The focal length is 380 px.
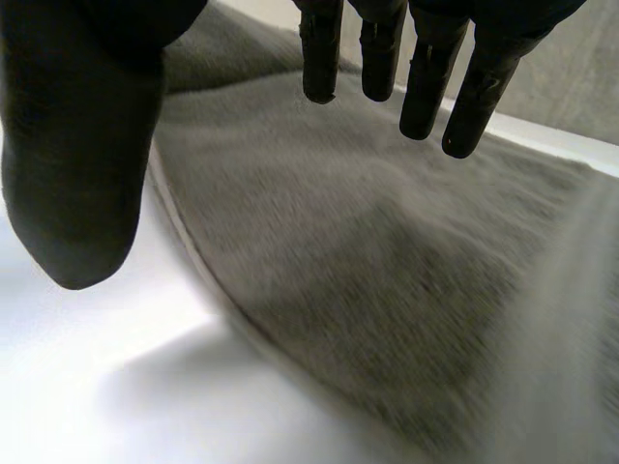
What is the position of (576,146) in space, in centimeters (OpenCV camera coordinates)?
(36.8, -11.2, 51.3)

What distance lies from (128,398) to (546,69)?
71.9cm

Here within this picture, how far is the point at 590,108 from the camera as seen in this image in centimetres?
57.8

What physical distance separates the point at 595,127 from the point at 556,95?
0.08 metres

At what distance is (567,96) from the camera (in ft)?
1.95

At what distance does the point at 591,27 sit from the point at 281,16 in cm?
57.3

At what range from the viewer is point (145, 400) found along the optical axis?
6.27 inches

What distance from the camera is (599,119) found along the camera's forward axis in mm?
573

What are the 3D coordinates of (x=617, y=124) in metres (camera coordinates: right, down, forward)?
(0.462, -0.155, 0.560)

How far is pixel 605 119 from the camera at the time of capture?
0.57 metres

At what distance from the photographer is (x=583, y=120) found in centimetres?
58.7

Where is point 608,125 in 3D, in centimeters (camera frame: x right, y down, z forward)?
(45.5, -15.6, 56.7)

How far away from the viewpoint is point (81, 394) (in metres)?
0.16

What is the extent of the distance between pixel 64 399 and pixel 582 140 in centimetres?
68.4

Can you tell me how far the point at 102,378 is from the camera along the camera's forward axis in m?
0.17

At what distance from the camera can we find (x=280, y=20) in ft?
2.74
